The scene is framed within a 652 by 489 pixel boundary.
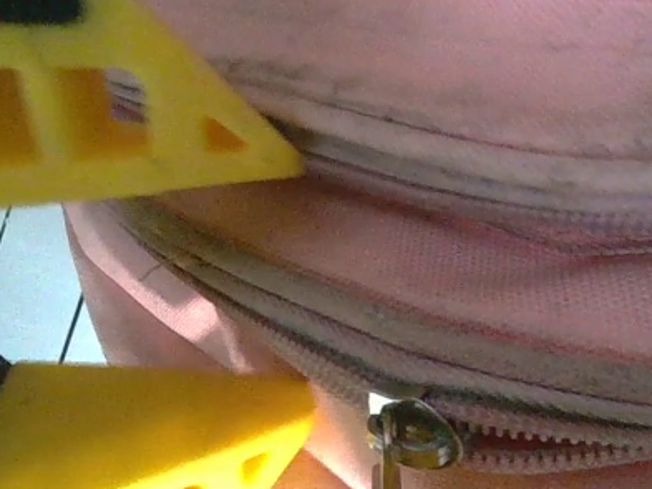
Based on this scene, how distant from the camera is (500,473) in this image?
84mm

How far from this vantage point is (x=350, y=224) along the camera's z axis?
92 millimetres

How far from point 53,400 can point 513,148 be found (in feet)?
0.301

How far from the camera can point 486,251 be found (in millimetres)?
81

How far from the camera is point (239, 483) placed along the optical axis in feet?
0.343

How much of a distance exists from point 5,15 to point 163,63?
17mm

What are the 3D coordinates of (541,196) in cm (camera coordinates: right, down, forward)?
(2.5, -0.6, 7.6)

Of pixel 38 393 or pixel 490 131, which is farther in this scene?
pixel 38 393

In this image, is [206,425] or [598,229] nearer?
[598,229]

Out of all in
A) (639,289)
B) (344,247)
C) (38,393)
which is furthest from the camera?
(38,393)

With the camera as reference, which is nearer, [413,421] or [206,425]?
[413,421]

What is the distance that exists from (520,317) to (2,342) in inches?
14.23

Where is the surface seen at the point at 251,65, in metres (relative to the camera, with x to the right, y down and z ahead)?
(-0.012, -0.029, 0.112)

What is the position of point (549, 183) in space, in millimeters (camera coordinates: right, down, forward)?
(26, -7, 76)

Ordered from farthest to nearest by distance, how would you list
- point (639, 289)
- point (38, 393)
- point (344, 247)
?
1. point (38, 393)
2. point (344, 247)
3. point (639, 289)

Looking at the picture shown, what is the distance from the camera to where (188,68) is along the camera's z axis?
3.33 inches

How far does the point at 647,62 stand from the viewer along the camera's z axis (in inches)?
3.05

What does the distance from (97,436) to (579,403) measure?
7.8 centimetres

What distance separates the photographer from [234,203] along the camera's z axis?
11.1cm

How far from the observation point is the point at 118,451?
105mm

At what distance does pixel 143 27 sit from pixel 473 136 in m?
0.041

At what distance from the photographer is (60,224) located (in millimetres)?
358

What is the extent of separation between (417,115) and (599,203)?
0.088 feet
